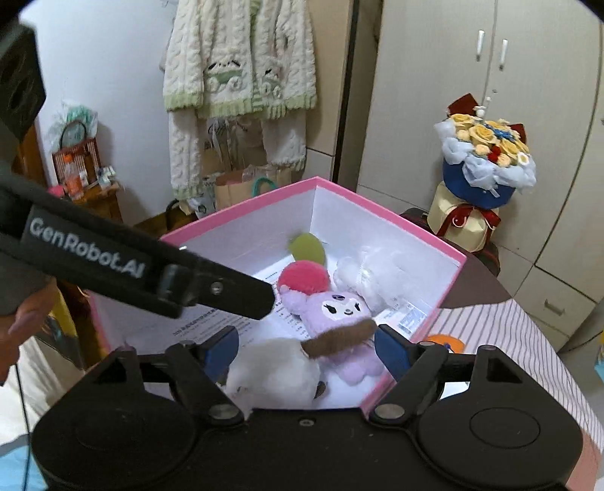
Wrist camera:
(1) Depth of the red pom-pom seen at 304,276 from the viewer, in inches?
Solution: It's roughly 11.7 in from the lens.
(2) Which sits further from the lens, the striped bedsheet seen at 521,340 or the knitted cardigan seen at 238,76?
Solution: Looks like the knitted cardigan.
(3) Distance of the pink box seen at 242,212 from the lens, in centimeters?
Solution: I'd say 27.9 cm.
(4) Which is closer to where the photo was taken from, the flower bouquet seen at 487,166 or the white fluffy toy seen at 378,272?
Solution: The white fluffy toy, by the look of it.
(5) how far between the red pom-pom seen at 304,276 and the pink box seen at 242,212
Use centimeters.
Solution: ~9.3 cm
